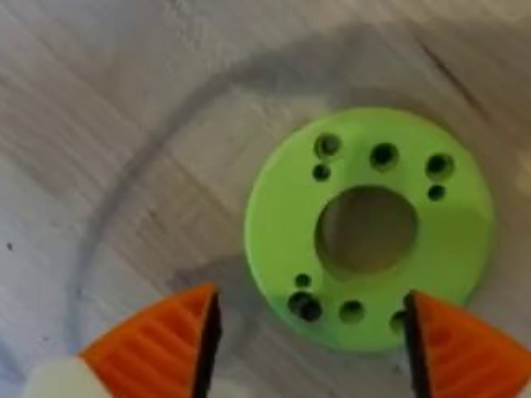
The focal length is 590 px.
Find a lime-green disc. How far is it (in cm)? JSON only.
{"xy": [377, 148], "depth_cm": 20.5}
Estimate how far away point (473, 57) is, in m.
0.208
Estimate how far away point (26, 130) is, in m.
0.227
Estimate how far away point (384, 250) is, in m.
0.227
